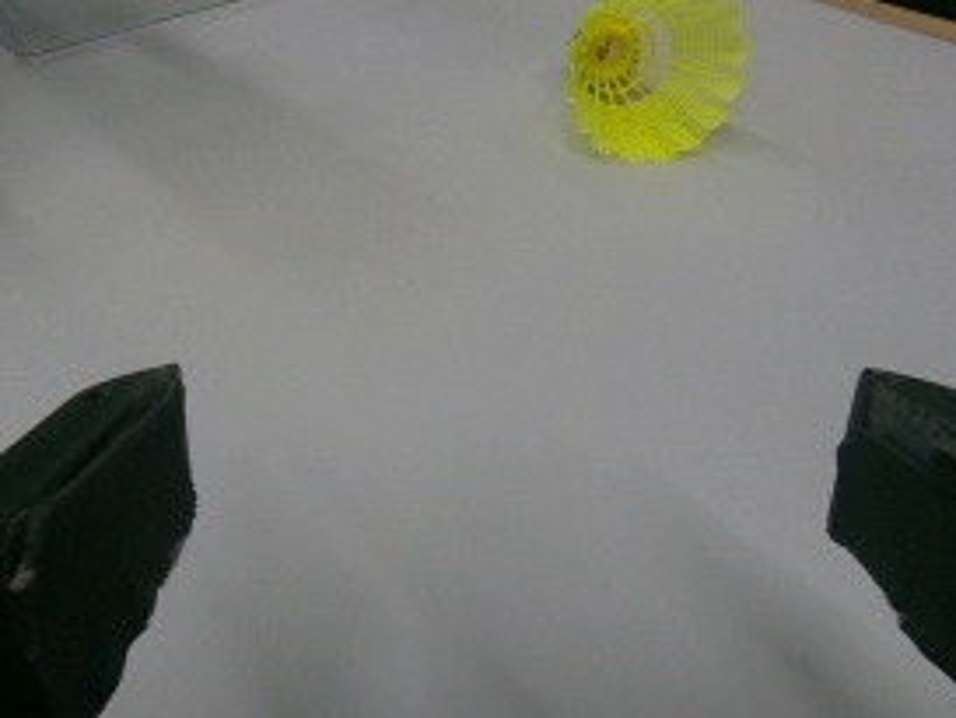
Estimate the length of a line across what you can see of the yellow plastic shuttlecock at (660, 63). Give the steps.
Physical size ≈ 5.8 cm
Opposite edges: (572, 63), (744, 63)
Apparent size = 744 − 572 = 172 px
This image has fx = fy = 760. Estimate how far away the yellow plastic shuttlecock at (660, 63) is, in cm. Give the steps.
Depth = focal length × physical size / apparent size = 760 × 5.8 / 172 = 25.6 cm
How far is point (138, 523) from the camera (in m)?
0.078
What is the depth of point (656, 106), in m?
0.268
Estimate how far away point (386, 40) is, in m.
0.352
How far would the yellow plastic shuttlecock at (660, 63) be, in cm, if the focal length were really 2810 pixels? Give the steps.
Depth = focal length × physical size / apparent size = 2810 × 5.8 / 172 = 94.8 cm
